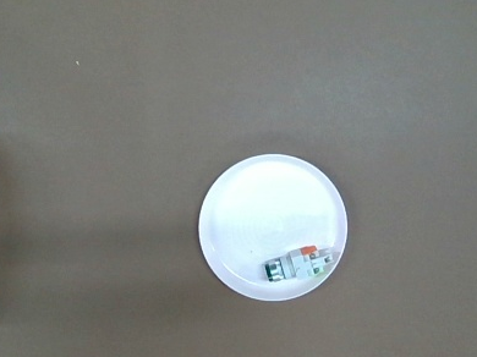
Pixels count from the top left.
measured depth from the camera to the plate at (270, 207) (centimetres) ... 60.0
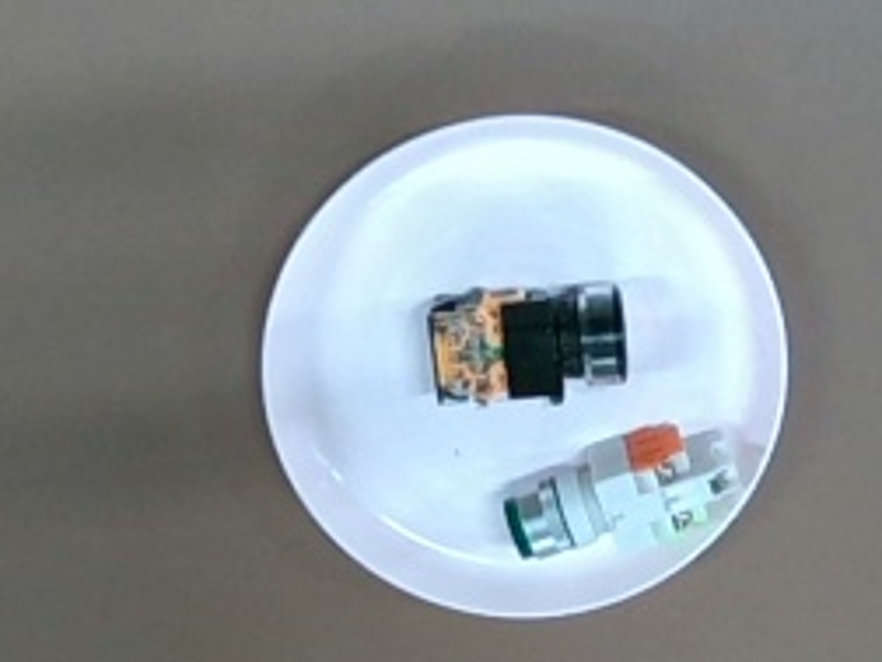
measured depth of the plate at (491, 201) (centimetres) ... 47.2
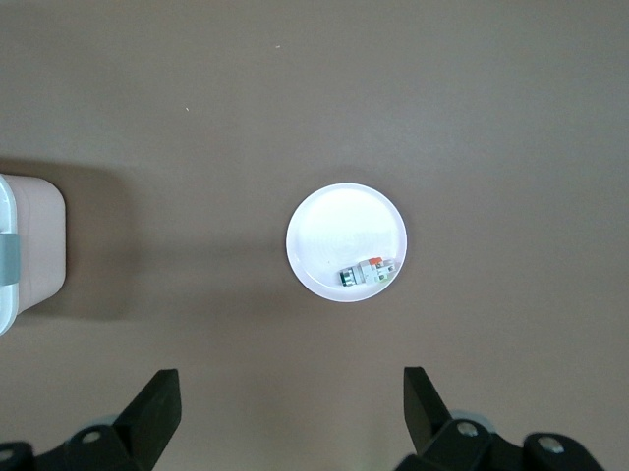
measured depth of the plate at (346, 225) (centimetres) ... 59.4
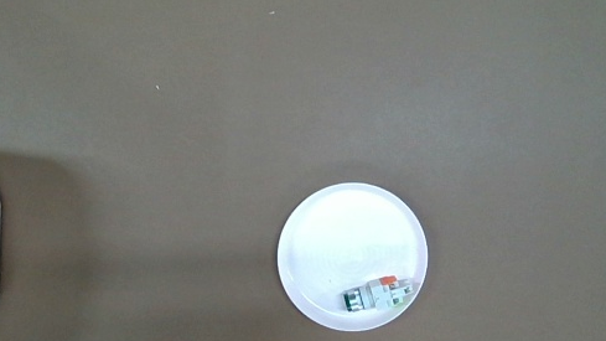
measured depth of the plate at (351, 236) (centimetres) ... 60.2
